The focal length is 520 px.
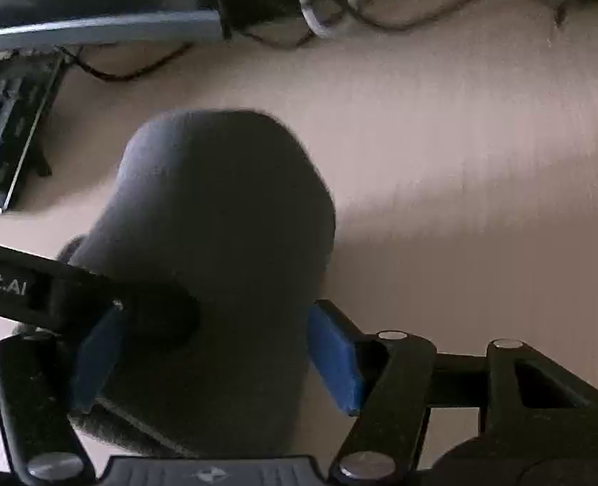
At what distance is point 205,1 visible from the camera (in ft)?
0.817

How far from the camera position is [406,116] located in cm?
30.2

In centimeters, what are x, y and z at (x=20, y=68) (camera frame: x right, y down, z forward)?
(-20.4, -12.8, 33.8)

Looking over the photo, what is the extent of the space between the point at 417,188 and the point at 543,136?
8.5cm

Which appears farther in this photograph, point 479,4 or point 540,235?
point 479,4

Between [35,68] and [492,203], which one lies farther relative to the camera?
[35,68]

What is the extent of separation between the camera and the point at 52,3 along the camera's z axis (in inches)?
10.43

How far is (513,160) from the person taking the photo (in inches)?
10.57

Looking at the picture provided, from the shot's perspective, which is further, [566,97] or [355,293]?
[566,97]

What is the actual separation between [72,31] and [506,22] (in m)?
0.298

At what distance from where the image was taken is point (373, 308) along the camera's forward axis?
0.230 metres

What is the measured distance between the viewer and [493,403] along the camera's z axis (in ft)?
0.250

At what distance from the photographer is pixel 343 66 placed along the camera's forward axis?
1.108ft

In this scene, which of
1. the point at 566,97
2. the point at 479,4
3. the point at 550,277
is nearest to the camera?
the point at 550,277

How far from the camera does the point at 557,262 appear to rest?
229mm

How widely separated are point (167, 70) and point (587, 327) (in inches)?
12.80

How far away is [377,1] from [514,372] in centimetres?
35.9

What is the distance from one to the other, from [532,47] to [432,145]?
0.123 metres

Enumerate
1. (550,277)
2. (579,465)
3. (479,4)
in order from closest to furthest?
(579,465), (550,277), (479,4)

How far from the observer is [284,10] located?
1.285ft

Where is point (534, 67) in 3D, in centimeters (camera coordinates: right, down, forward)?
(15.8, -10.7, 30.8)

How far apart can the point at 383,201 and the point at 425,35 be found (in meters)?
0.151

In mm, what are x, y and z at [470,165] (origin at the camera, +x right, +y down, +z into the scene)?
(93, -39, 272)
